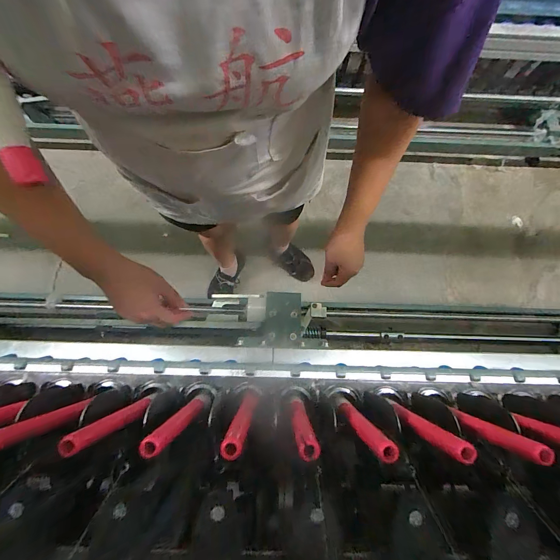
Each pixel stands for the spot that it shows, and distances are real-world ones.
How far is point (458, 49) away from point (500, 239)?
1.414 m

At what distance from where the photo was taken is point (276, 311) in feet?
2.668

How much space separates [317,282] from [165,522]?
1.009 meters

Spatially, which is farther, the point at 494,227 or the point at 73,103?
the point at 494,227

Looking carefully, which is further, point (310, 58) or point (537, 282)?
point (537, 282)

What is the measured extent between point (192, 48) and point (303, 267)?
1.026 meters

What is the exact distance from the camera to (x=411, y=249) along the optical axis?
1270mm

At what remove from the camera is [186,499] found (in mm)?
405

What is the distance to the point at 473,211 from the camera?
1377 millimetres

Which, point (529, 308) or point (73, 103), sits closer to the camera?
point (73, 103)

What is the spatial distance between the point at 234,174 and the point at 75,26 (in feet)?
0.667

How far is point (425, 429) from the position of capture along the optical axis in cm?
31.2

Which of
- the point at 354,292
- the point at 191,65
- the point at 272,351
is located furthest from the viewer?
the point at 354,292

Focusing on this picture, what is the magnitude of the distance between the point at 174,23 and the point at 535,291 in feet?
5.501

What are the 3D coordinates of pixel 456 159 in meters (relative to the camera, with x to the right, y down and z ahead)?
(0.869, -0.593, 1.422)

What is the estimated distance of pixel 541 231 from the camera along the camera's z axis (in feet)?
4.549

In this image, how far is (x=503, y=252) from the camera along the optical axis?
1338mm

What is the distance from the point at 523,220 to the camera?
1387mm

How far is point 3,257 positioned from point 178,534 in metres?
1.732

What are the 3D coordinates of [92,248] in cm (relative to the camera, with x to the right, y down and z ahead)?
(-21.8, -3.7, 33.5)

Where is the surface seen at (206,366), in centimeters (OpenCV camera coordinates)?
(-11.4, 13.5, 44.8)

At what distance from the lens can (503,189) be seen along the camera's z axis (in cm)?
140.9

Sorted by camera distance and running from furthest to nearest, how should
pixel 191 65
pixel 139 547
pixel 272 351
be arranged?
pixel 272 351
pixel 139 547
pixel 191 65
